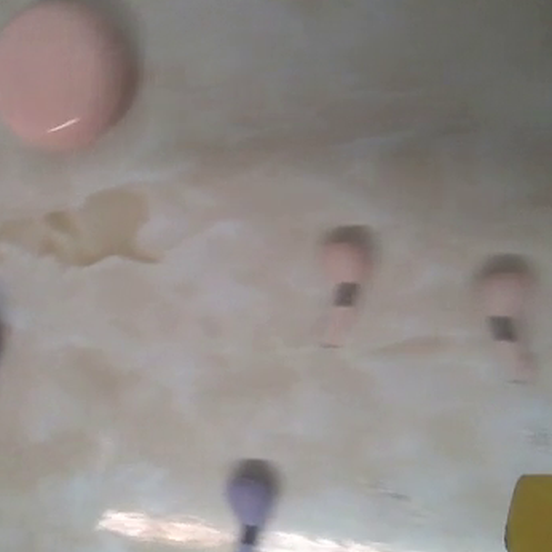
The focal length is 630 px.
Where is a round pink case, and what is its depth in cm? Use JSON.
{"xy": [63, 63], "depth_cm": 20.4}
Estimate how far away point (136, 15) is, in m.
0.216
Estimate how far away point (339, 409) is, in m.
0.203
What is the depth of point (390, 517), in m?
0.200
